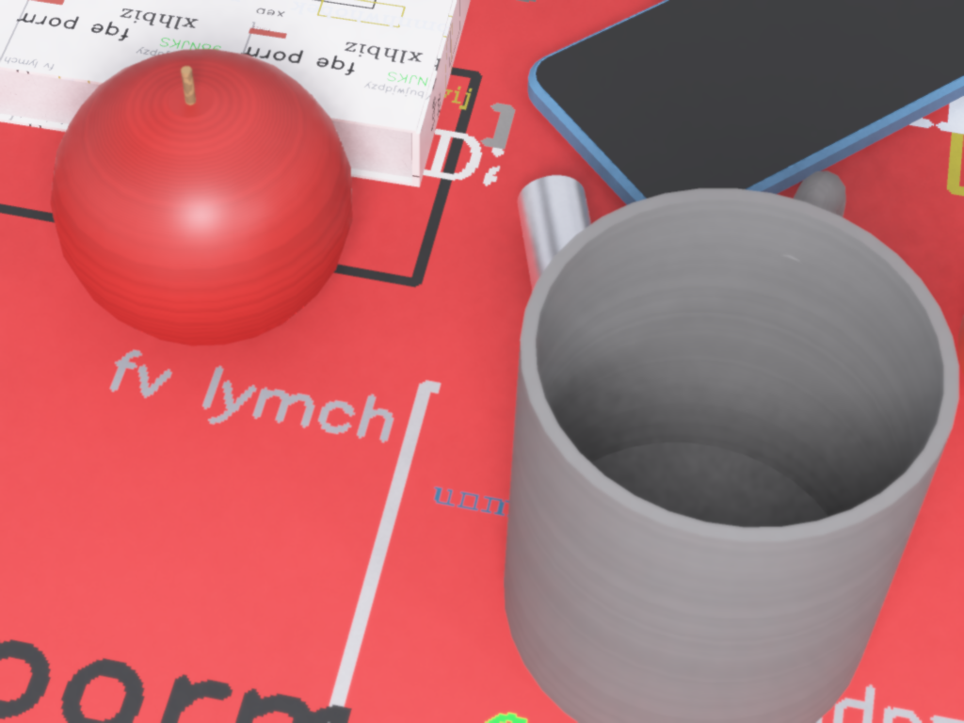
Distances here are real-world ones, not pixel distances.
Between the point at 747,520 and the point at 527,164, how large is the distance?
0.128 metres

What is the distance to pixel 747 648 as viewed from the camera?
0.390 metres

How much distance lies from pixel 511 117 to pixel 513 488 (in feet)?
0.548

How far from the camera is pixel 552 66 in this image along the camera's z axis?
21.63 inches

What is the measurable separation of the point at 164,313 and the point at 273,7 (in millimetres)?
119

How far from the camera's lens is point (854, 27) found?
56.2 cm

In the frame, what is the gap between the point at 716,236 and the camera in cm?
41.6

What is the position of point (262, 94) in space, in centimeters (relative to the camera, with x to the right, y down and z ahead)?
(-5.2, -6.4, 46.1)

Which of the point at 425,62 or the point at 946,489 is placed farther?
the point at 425,62

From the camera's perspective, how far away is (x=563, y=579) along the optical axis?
398mm

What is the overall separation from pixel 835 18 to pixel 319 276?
18.7 centimetres

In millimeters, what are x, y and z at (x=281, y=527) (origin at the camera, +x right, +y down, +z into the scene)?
(-48, 40, 466)

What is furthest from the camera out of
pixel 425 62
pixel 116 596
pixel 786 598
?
pixel 425 62

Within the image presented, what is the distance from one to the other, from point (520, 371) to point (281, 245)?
95mm

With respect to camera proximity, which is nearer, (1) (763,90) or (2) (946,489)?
(2) (946,489)

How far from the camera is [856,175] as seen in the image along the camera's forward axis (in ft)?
1.768

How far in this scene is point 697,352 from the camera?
0.449 m

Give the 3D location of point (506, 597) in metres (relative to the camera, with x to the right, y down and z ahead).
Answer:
(0.006, 0.055, 0.450)

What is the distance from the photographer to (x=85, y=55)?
52.8 centimetres

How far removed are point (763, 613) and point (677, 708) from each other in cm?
4.5

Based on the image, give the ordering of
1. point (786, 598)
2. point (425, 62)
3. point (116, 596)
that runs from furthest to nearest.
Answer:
point (425, 62)
point (116, 596)
point (786, 598)

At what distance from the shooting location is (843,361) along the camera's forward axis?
1.406 feet

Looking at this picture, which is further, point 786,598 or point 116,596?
point 116,596
